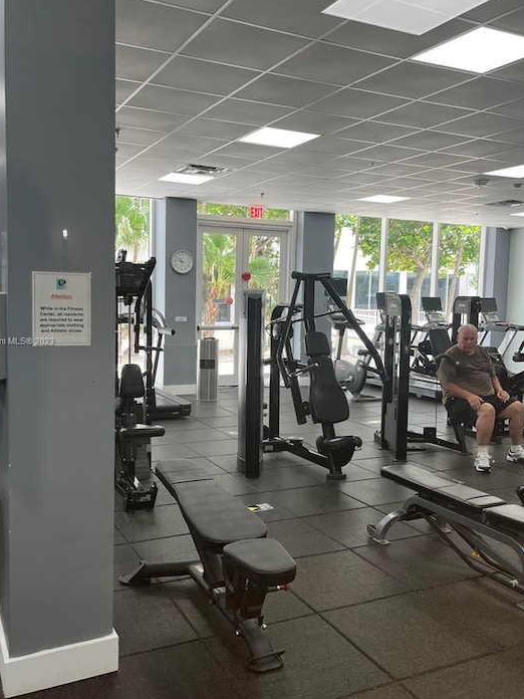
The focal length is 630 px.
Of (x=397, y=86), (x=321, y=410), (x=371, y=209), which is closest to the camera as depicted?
(x=397, y=86)

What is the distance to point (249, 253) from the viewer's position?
9.56m

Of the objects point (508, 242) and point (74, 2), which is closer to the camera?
point (74, 2)

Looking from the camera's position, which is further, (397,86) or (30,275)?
(397,86)

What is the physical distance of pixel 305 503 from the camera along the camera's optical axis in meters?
4.30

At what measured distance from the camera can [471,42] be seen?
3.46 meters

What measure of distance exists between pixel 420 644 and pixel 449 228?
9.86 metres

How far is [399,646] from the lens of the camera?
2576 mm

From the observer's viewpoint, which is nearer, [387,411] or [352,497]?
[352,497]

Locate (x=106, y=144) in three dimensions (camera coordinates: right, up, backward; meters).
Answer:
(-0.54, 0.71, -2.15)

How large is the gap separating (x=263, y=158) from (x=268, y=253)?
11.7ft

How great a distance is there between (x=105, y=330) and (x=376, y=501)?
2813 millimetres

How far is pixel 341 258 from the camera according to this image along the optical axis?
34.2 ft

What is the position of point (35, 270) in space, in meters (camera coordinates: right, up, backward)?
(-0.76, 0.26, -2.08)

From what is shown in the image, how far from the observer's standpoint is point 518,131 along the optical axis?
5.16 meters

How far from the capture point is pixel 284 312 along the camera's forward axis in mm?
6188

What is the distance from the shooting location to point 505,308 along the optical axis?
39.3ft

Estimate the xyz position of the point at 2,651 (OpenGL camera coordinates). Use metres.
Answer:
(-0.93, -1.08, -2.22)

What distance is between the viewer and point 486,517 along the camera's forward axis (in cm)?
314

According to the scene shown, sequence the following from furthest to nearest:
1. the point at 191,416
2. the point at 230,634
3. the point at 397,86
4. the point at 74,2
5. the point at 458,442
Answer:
the point at 191,416
the point at 458,442
the point at 397,86
the point at 230,634
the point at 74,2

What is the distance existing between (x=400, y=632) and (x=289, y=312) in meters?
2.77

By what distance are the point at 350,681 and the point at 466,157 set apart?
5088mm

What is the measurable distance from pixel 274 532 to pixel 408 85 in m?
2.98
